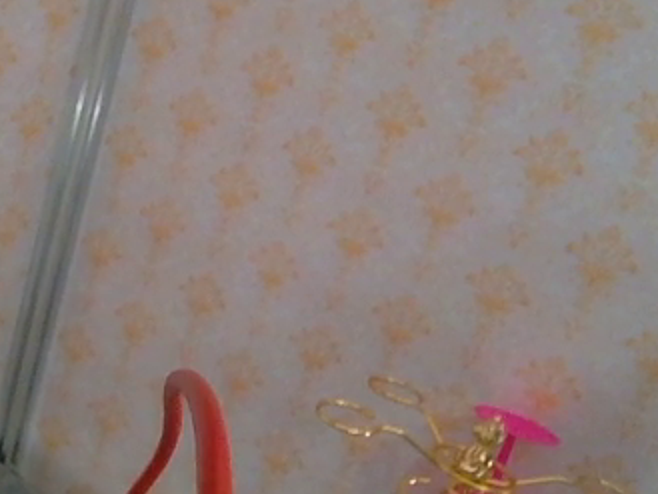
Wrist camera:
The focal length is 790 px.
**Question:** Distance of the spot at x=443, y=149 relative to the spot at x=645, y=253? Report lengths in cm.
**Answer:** 19.0

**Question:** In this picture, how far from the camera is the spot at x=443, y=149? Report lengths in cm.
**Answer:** 74.0

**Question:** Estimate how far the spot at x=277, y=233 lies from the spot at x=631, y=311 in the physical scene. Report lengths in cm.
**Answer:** 33.1

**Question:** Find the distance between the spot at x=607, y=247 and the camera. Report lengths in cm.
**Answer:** 69.6

